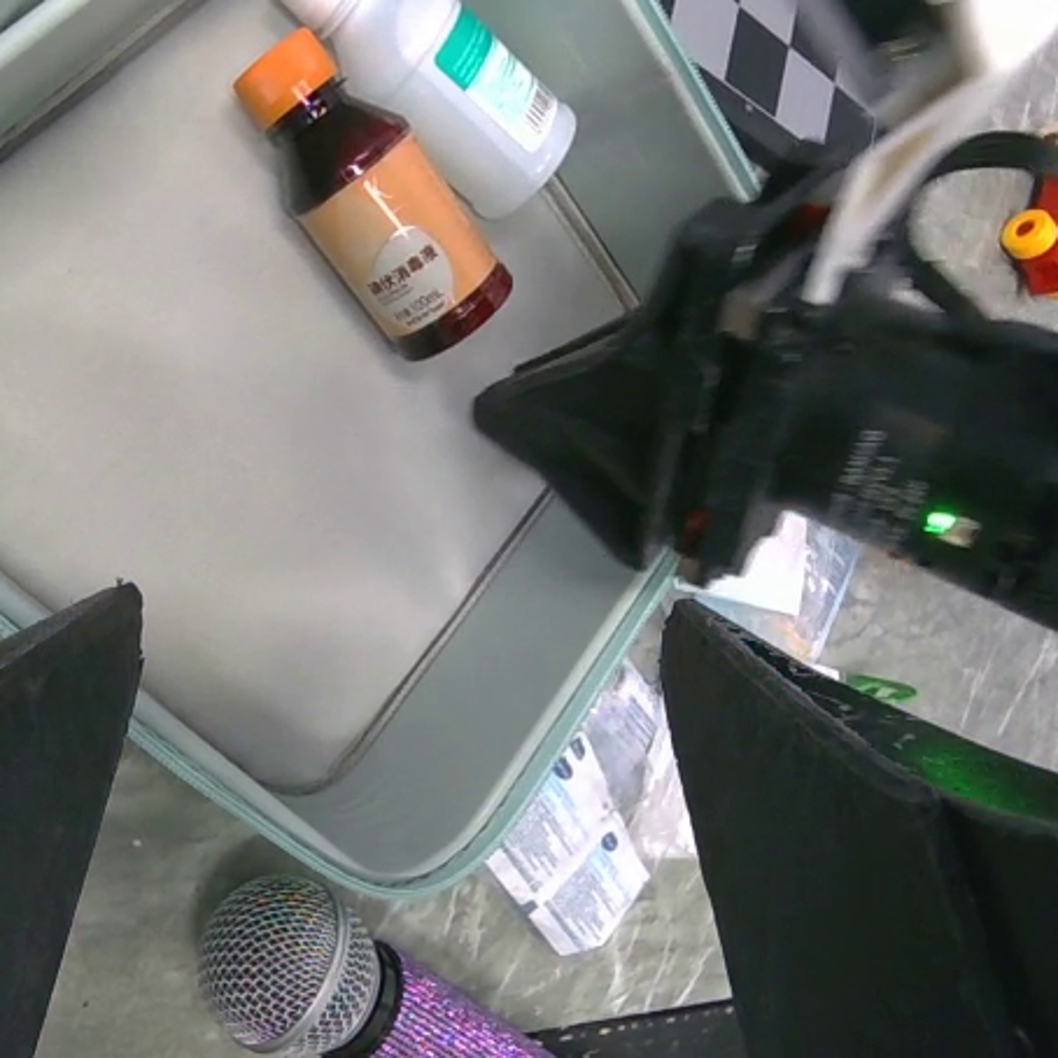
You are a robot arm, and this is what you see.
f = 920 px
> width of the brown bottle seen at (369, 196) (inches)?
around 1.6 inches
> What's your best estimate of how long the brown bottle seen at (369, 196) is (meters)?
around 0.100 meters
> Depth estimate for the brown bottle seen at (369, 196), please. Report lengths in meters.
around 0.271 meters
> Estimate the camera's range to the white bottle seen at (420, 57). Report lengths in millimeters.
around 282 millimeters
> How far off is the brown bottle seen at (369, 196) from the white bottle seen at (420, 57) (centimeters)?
around 5.1 centimeters
